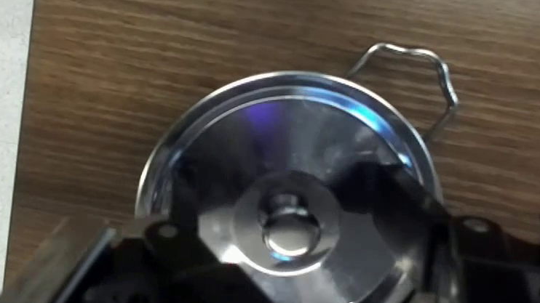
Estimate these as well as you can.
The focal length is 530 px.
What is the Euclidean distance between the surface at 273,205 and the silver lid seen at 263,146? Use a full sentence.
The distance separating the surface at 273,205 and the silver lid seen at 263,146 is roughly 19 millimeters.
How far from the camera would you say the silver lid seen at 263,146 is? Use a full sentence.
From the lens, the silver lid seen at 263,146 is about 168 millimeters away.
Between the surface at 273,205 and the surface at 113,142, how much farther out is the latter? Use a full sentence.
Relative to the surface at 273,205, the surface at 113,142 is further back by 32 millimeters.
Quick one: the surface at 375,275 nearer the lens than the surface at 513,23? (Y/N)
Y.
